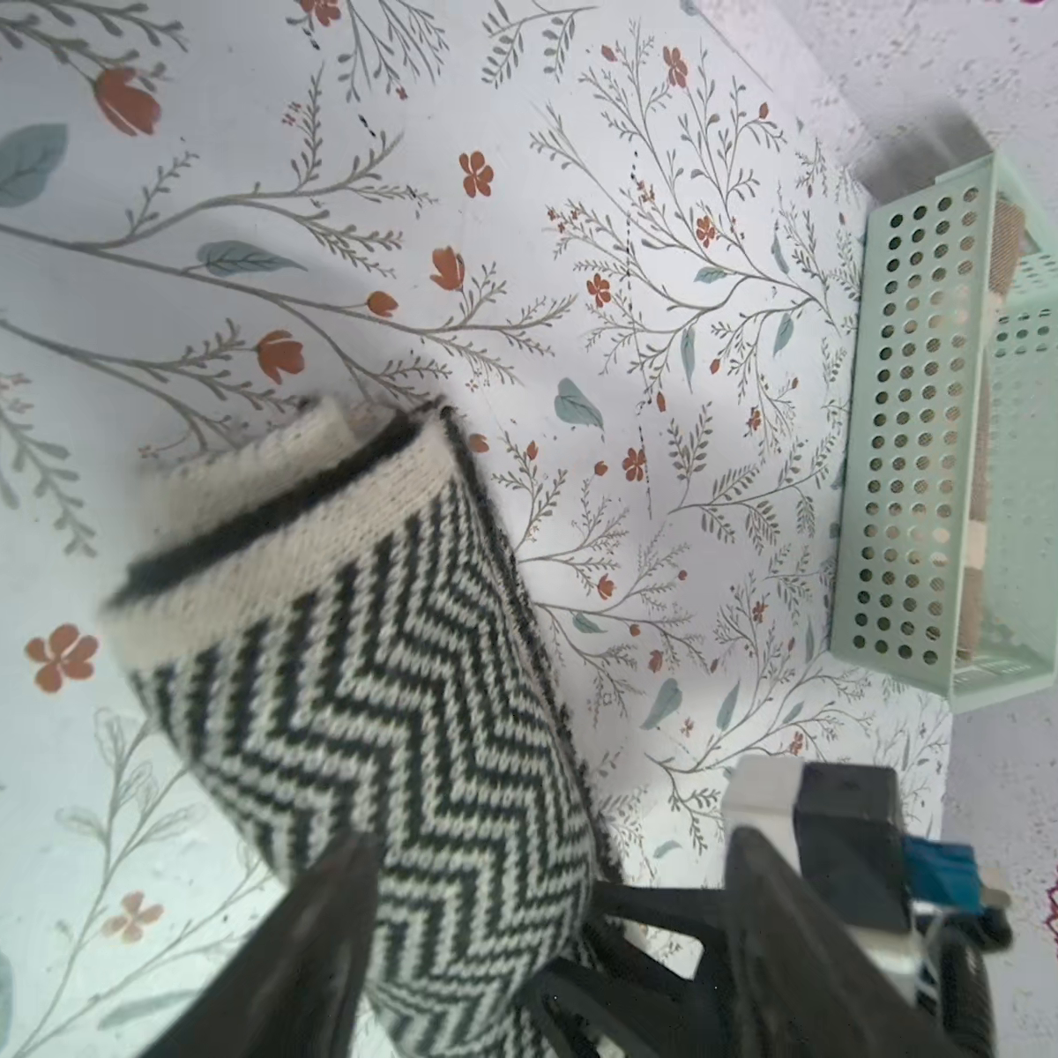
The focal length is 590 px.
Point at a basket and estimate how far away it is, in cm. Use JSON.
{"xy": [930, 336], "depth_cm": 38.9}
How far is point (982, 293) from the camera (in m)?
0.366
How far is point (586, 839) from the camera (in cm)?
22.6
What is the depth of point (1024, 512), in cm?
53.8
